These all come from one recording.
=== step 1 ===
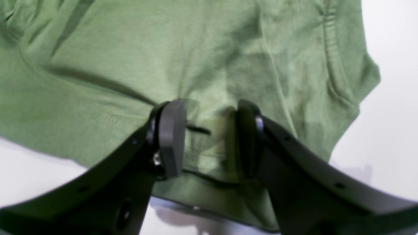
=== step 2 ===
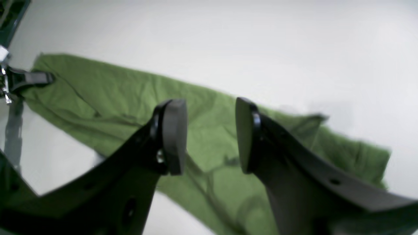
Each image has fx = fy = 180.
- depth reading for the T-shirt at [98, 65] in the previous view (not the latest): 11.1 cm
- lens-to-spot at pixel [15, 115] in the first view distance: 11.0 cm
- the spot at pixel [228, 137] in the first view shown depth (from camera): 11.6 cm
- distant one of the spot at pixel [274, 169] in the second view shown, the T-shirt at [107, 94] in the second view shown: the T-shirt at [107, 94] in the second view shown
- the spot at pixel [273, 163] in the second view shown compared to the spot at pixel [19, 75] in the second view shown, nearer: the spot at pixel [273, 163] in the second view shown
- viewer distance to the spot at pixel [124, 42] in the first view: 11.3 cm
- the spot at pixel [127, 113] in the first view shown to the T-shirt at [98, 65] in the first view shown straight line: 3.4 cm
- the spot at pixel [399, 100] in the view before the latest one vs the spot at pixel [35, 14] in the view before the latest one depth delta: 2.4 cm
